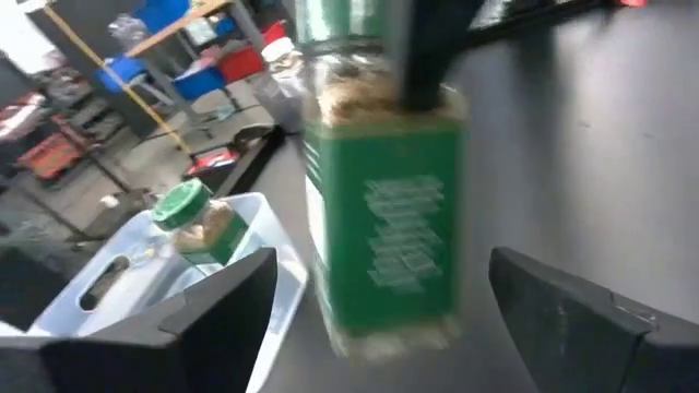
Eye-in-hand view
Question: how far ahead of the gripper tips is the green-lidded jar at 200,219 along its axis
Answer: About 5.7 inches.

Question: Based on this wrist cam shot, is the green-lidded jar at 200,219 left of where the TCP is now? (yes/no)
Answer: Yes.

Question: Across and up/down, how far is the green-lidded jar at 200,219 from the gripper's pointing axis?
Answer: Left 4.9 inches, down 1.9 inches.

